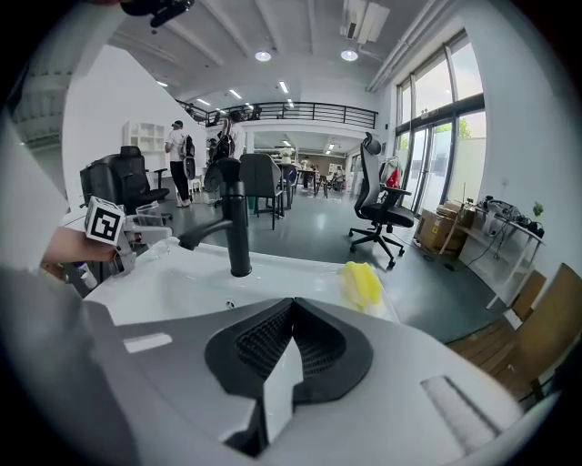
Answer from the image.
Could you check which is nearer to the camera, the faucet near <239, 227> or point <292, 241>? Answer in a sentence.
Of the faucet near <239, 227> and point <292, 241>, the shallower in depth is the faucet near <239, 227>.
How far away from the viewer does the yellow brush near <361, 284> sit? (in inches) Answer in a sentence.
In this image, the depth of the yellow brush near <361, 284> is roughly 8.3 inches.
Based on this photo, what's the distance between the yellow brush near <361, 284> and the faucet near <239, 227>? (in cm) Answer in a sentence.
As the crow flies, the yellow brush near <361, 284> to the faucet near <239, 227> is 22.9 centimeters.
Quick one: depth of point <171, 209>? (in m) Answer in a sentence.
Looking through the camera, point <171, 209> is about 2.012 meters away.
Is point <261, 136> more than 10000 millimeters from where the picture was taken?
Nope.
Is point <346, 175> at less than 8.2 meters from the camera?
Yep.
